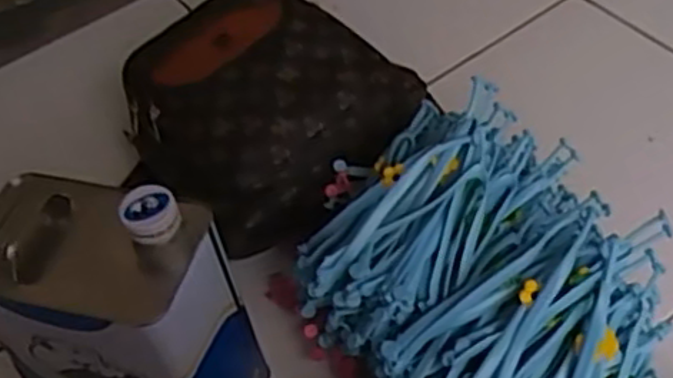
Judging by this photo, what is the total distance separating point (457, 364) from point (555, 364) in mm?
77

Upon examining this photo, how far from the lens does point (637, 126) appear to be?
0.913m

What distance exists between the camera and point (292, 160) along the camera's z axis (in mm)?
787

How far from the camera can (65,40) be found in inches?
42.15

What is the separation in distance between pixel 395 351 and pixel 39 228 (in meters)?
0.279

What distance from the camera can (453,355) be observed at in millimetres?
650

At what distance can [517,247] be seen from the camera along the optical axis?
2.213ft

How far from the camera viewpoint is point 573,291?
64.3 cm

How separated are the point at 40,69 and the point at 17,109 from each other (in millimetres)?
56

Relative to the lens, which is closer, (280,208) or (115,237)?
(115,237)

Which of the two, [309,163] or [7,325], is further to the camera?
[309,163]

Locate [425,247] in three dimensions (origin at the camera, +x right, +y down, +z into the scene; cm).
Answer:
(7.2, 4.8, 68.6)

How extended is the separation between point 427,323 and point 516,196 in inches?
5.18

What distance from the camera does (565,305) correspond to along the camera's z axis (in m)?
0.645

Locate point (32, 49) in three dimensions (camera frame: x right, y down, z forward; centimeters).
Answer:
(-36.9, -17.1, 105.7)

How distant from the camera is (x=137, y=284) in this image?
22.75 inches

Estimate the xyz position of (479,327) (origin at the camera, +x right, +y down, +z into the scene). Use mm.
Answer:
(112, 108, 660)

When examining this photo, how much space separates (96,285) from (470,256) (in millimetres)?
291

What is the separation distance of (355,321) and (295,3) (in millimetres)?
331

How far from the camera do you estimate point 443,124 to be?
775 mm

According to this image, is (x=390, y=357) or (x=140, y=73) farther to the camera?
(x=140, y=73)

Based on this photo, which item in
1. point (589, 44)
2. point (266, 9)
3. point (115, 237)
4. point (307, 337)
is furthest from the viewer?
point (589, 44)

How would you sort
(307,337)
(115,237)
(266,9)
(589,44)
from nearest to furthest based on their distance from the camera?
(115,237)
(307,337)
(266,9)
(589,44)
